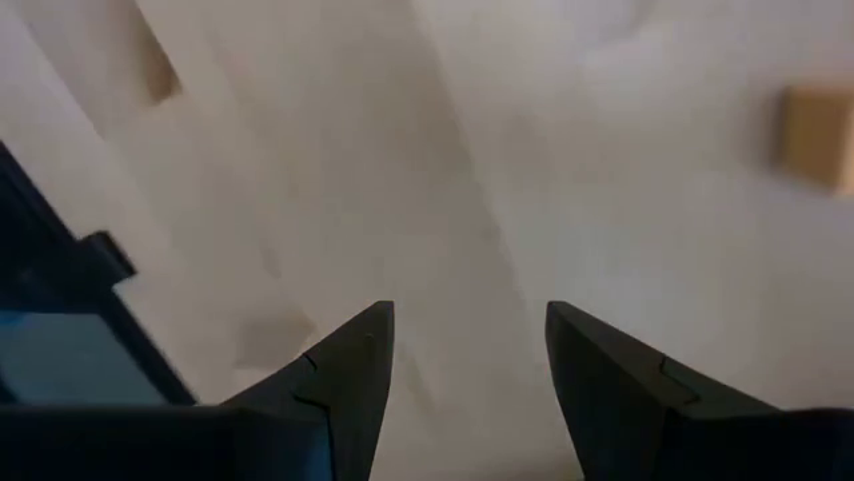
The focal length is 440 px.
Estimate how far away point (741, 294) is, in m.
0.174
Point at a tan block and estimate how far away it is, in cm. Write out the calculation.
Position in the image: (817, 134)
Endpoints: (813, 86), (813, 183)
Apparent size = 183 − 86 = 97 px
True size ≈ 3.1 cm
Depth = focal length × true size / apparent size = 440 × 3.1 / 97 = 14.1 cm
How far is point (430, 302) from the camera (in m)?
0.193
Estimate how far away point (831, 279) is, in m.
0.167
